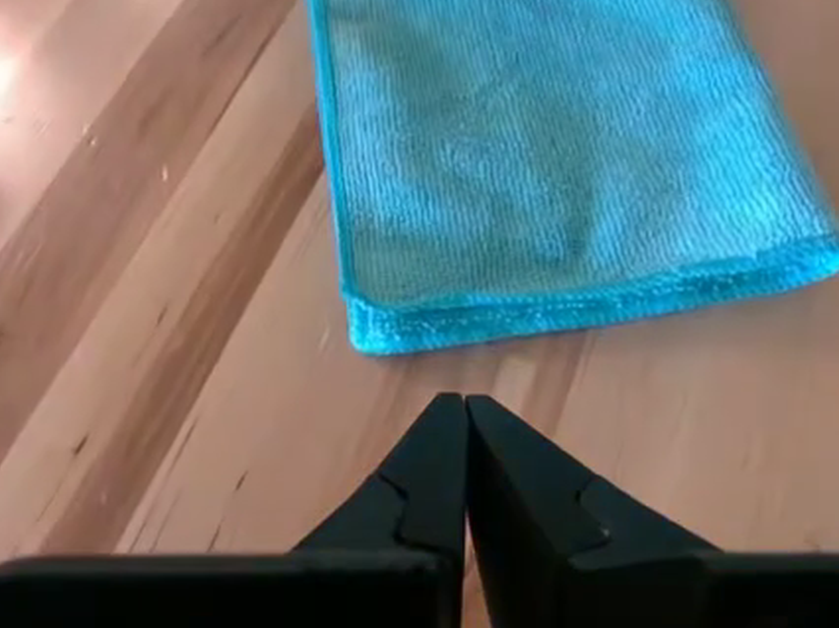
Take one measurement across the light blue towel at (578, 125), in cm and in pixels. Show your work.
True size ≈ 14.0 cm
Opposite edges: (325, 157), (777, 101)
Apparent size = √((777 - 325)² + (157 - 101)²) = 455 px
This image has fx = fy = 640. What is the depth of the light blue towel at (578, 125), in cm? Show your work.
Distance from the camera = focal length × true size / apparent size = 640 × 14.0 / 455 = 19.7 cm
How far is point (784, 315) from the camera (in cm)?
18.6
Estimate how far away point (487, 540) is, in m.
0.086
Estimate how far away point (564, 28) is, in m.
0.220
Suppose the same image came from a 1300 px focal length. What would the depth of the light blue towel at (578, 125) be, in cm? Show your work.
Distance from the camera = focal length × true size / apparent size = 1300 × 14.0 / 455 = 40.0 cm
